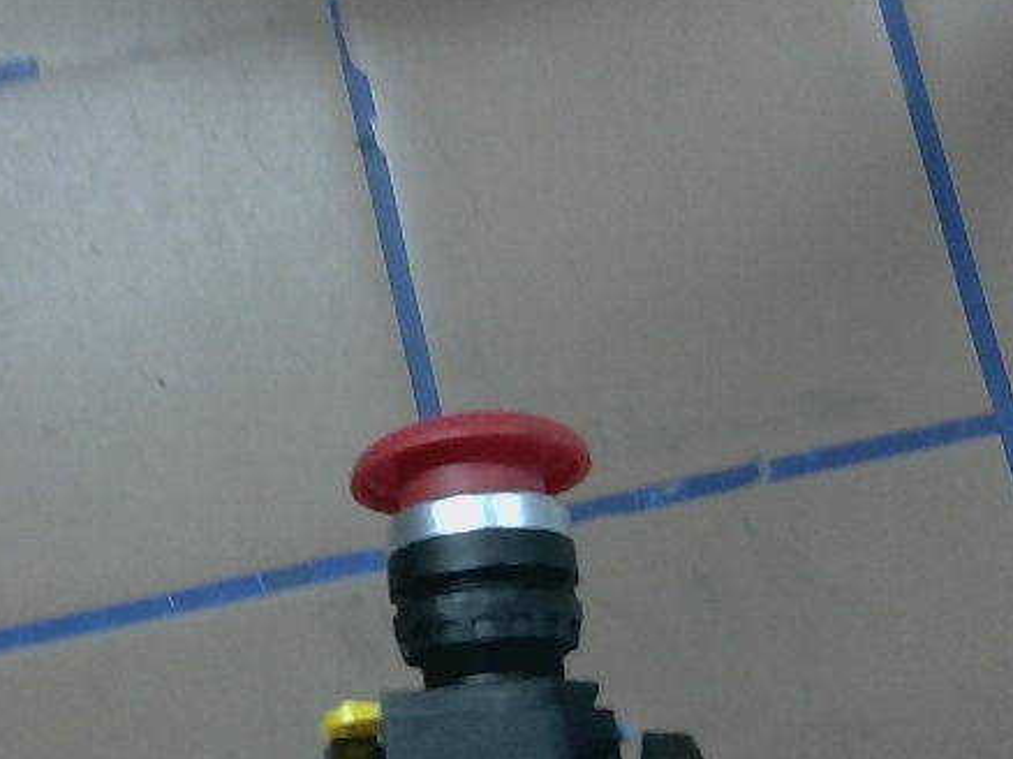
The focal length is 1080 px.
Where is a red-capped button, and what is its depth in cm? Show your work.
Pixel: (468, 452)
Edges: (355, 471), (584, 444)
Size in the image = √((584 - 355)² + (471 - 444)²) = 231 px
Actual size ≈ 3.7 cm
Distance from the camera = focal length × actual size / size in the image = 1080 × 3.7 / 231 = 17.3 cm
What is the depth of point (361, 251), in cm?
46.6
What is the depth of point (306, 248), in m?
0.466
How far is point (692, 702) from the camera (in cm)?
44.4
